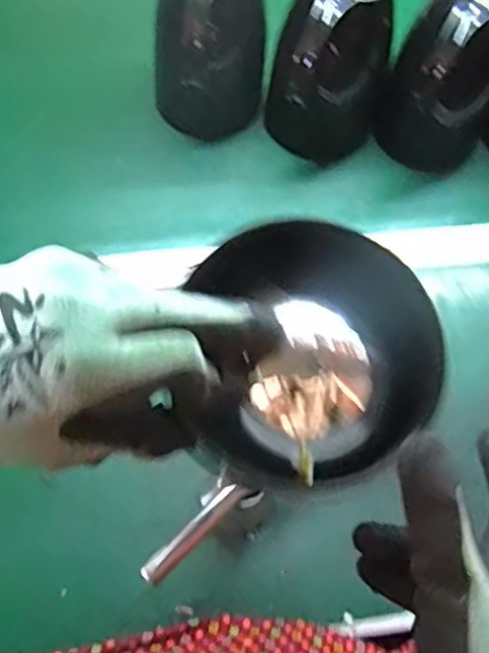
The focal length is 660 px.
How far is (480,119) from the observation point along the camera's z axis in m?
0.72

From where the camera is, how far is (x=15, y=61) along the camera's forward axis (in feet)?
2.86

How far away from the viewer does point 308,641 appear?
0.47 meters

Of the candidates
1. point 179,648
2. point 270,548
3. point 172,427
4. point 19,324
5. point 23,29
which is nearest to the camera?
point 19,324

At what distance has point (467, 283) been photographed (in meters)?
0.70

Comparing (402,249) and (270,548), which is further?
(402,249)

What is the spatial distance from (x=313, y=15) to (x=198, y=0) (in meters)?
0.11

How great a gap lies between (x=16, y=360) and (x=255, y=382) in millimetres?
121

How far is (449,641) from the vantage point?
0.26 metres

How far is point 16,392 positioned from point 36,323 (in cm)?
2.7

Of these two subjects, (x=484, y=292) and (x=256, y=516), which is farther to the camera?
(x=484, y=292)

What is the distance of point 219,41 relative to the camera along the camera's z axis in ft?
2.25

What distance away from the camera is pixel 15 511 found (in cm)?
56.9

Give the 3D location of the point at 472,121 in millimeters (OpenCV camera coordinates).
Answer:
(253, -228, 721)

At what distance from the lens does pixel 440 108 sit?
0.71 metres

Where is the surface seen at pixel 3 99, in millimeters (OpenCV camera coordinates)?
(-323, -305, 861)

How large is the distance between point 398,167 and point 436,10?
0.18 metres

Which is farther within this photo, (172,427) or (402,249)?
(402,249)

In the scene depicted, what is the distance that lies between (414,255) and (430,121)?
0.16 metres

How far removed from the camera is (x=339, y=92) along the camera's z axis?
707mm

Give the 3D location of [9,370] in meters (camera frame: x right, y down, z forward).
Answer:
(-0.088, 0.016, 0.246)

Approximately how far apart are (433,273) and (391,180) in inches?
5.42

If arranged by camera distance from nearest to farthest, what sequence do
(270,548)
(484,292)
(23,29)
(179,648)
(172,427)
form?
(172,427) → (179,648) → (270,548) → (484,292) → (23,29)
